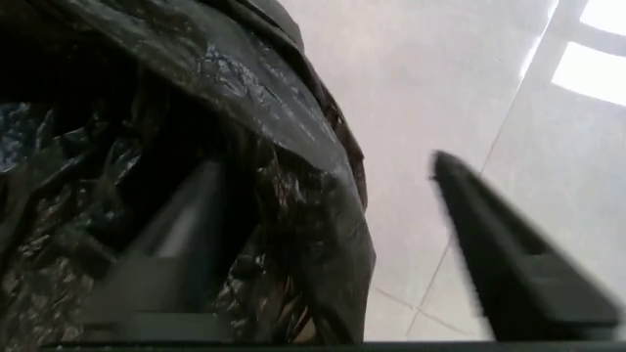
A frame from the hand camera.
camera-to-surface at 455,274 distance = 0.35 m
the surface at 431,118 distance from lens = 0.36 m
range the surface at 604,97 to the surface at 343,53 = 0.29 m
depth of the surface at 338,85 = 0.38 m
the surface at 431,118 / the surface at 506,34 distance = 0.12 m
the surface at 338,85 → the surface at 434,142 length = 0.13 m
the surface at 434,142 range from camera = 0.36 m
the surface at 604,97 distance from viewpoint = 0.34 m
